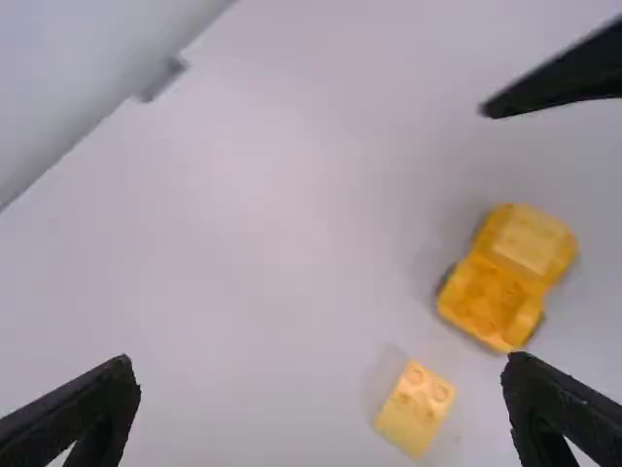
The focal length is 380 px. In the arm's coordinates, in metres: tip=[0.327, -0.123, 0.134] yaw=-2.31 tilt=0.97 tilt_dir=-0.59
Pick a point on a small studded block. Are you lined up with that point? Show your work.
Small studded block: at (417, 409)
Spot straight below the gripper: (378, 413)
Offset right in the picture: about 0.023 m
Offset up in the picture: about 0.002 m
Picture right, in the arm's axes = (cos(yaw), sin(yaw)) = (cos(-2.31), sin(-2.31)) = (-0.674, -0.739)
Picture up, in the arm's axes = (-sin(yaw), cos(yaw)) = (0.739, -0.674)
Move = offset right * picture right + offset up * picture up = 0.023 * (-0.674, -0.739) + 0.002 * (0.739, -0.674) = (-0.014, -0.018) m
Goal = tip + move = (0.327, -0.123) + (-0.014, -0.018) = (0.313, -0.141) m
Distance to move = sqrt((-0.014)^2 + (-0.018)^2) = 0.023 m
Lined up (within 0.02 m)? 0.023 >= 0.02, so no
